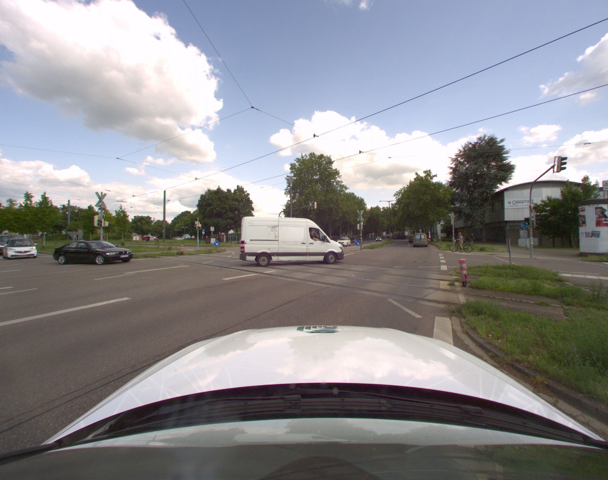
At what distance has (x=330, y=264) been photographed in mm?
13467

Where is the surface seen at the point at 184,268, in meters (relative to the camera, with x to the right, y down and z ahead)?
(-5.69, 1.32, 12.15)

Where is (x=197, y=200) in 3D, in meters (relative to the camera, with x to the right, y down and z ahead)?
(-22.97, -8.47, 54.69)

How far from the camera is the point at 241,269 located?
11.8 m

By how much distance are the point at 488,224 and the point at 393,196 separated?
79.0 ft

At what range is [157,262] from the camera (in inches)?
626

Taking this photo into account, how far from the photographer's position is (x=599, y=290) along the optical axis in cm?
642

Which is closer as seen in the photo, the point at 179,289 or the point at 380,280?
the point at 179,289

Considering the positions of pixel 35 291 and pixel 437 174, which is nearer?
pixel 35 291

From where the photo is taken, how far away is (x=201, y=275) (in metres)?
9.81

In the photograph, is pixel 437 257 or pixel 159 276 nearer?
pixel 159 276

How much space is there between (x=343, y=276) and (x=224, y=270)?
18.0 feet

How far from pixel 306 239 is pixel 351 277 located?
194 inches

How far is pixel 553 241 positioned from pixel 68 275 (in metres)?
45.5

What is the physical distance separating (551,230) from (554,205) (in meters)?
3.02

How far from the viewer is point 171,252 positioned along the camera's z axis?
26.2 metres

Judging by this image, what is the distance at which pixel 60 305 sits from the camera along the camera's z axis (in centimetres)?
577

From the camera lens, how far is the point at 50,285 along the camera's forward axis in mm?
8158

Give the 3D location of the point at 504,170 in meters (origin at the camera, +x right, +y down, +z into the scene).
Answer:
(32.85, -11.23, 39.24)

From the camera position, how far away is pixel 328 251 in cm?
1383

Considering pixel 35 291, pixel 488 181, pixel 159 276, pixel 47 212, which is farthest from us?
pixel 488 181

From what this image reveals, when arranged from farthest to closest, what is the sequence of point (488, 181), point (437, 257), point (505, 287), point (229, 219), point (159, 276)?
1. point (229, 219)
2. point (488, 181)
3. point (437, 257)
4. point (159, 276)
5. point (505, 287)

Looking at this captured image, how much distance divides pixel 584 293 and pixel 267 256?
36.8ft
